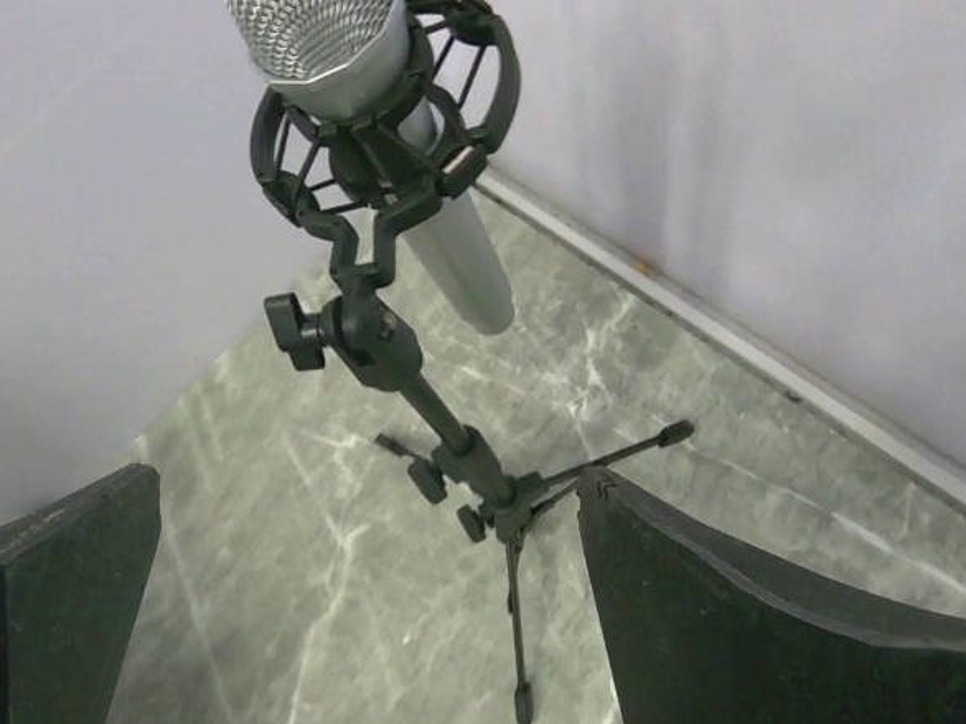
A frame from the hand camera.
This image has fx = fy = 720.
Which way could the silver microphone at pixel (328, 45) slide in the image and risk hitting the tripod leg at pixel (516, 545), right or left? right
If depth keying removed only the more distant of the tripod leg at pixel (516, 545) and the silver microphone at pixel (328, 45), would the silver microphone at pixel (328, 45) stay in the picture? yes
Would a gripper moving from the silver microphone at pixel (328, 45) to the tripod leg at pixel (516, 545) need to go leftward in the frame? no
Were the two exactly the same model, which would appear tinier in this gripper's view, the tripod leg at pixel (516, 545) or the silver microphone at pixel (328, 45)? the tripod leg
